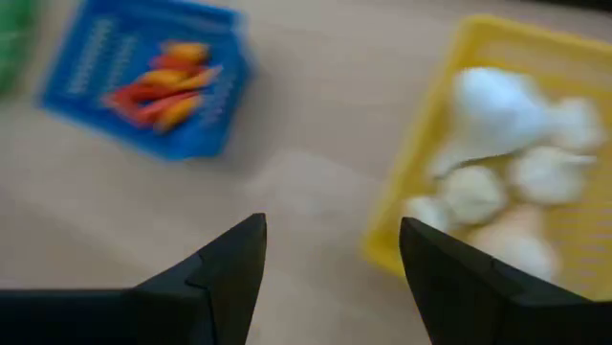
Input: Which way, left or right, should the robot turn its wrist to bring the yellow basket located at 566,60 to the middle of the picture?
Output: right
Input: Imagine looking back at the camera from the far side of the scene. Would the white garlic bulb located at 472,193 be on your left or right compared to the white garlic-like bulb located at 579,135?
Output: right
